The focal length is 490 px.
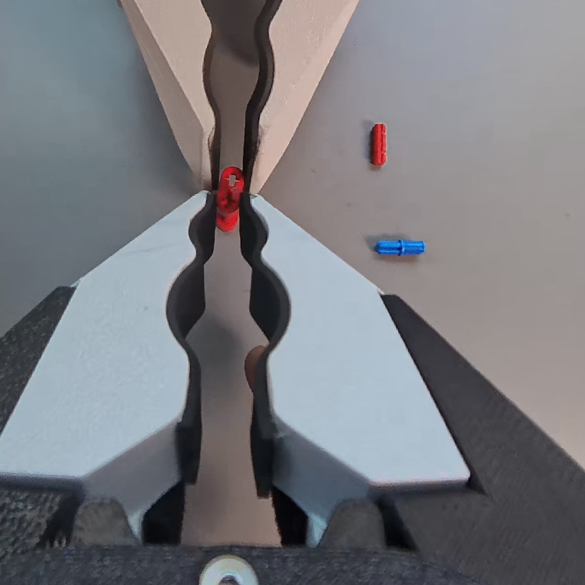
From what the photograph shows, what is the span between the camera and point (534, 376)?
18.1cm

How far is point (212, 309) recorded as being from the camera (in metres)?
0.164

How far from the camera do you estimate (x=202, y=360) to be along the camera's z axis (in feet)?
0.527

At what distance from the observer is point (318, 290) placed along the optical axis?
97 millimetres

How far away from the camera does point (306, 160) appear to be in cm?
17.8

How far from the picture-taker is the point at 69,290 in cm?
9.1

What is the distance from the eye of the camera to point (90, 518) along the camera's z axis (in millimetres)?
59
